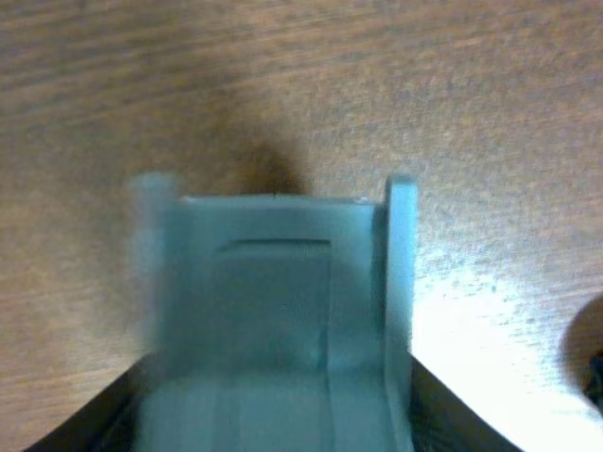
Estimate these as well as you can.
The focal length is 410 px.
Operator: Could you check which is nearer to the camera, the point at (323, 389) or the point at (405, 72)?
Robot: The point at (323, 389), it seems.
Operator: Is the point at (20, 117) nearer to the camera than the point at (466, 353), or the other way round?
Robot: That's the point at (20, 117).
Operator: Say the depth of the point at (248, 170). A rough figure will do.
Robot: That's 0.15 m.
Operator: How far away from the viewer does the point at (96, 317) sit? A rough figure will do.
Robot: About 0.15 m.
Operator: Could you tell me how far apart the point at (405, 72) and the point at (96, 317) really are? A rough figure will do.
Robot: Somewhere around 0.15 m.
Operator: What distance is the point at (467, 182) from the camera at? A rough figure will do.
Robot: I'd estimate 0.16 m.
